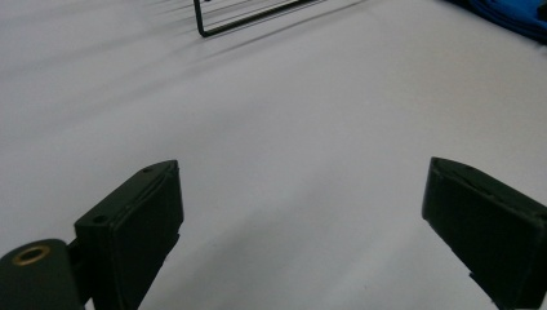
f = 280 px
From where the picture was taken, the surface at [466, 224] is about 75 mm away.
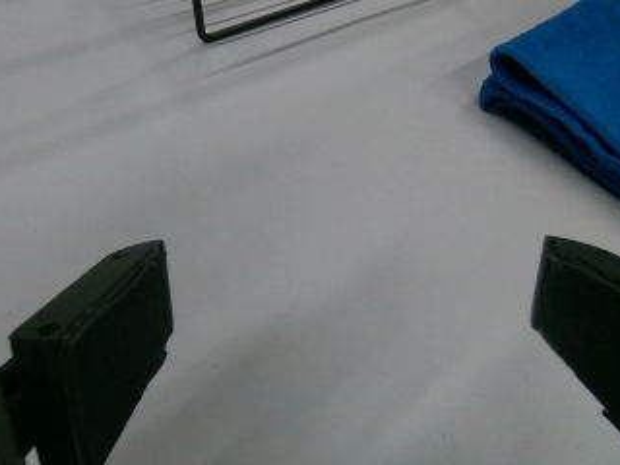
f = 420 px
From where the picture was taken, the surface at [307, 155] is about 185 mm away.
